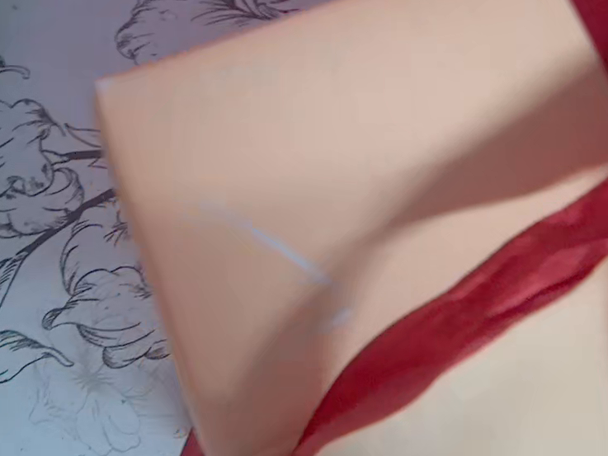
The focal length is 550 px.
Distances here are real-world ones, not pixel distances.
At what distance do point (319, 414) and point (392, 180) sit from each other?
0.045 m

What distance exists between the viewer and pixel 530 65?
0.121 meters

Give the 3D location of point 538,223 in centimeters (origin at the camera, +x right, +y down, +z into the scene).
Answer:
(4.7, -0.1, 11.5)

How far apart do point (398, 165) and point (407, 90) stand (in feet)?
0.051

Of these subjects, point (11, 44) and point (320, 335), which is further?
point (11, 44)

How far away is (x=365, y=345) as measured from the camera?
4.36 inches

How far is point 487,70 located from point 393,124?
0.079 ft

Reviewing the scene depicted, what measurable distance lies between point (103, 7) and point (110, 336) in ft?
0.443

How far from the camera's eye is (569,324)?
0.116 metres

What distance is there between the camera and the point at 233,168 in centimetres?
11.1

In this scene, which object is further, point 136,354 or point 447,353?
point 136,354

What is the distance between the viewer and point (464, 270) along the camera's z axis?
0.114 m

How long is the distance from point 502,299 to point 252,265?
0.166 ft

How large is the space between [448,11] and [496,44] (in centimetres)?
1.2

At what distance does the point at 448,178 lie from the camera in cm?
11.6

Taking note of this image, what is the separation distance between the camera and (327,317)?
0.362 ft

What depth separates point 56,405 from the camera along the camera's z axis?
218 millimetres

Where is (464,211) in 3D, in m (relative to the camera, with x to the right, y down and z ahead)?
(0.032, -0.004, 0.115)

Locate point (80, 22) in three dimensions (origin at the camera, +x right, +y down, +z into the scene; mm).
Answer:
(-100, -86, 237)

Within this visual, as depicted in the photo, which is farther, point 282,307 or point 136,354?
point 136,354

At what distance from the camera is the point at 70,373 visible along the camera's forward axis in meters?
0.220
